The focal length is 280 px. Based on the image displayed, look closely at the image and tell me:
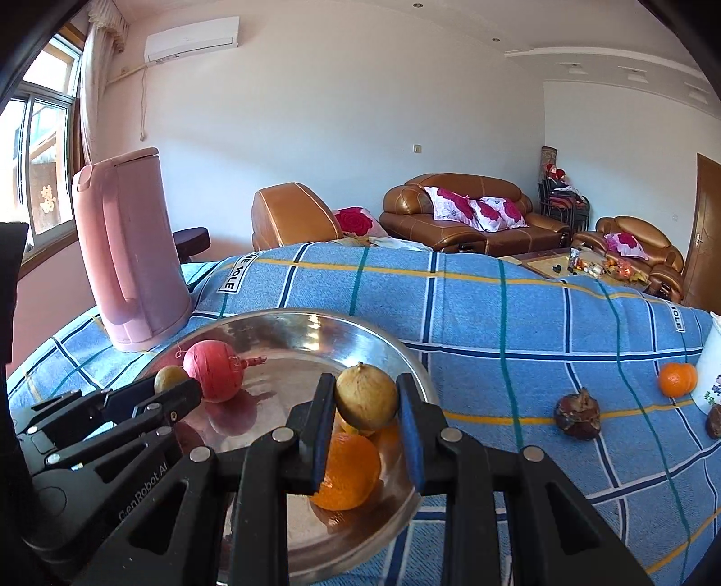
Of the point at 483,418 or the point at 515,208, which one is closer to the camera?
the point at 483,418

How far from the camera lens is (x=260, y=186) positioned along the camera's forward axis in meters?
2.043

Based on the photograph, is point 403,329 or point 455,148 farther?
point 455,148

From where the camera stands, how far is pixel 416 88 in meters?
2.112

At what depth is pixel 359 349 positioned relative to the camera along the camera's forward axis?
9.18 inches

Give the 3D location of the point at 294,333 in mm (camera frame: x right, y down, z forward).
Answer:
(-65, 22, 256)

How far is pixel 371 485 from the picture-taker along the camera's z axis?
127 millimetres

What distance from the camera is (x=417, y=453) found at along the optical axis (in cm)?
7.4

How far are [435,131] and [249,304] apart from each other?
2.977m

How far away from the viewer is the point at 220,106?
1.554 metres

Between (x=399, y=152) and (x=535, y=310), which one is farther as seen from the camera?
(x=399, y=152)

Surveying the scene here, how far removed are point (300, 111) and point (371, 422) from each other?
2.526 metres

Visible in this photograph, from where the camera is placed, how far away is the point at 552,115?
8.954 feet

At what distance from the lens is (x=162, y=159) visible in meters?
1.546

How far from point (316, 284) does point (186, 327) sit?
180 millimetres

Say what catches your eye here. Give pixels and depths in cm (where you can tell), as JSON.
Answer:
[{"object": "bowl", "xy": [289, 322], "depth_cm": 25.6}, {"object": "larger pale brown fruit", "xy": [367, 396], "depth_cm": 10.6}, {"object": "blue checked cloth", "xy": [496, 325], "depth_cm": 25.6}, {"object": "dark brown fruit", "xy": [577, 416], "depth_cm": 14.9}, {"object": "white mug", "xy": [711, 374]}, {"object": "orange", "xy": [349, 470], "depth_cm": 12.0}]

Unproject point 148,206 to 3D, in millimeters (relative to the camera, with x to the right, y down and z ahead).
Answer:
(-240, -117, 224)

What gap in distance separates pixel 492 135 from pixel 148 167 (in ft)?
12.186
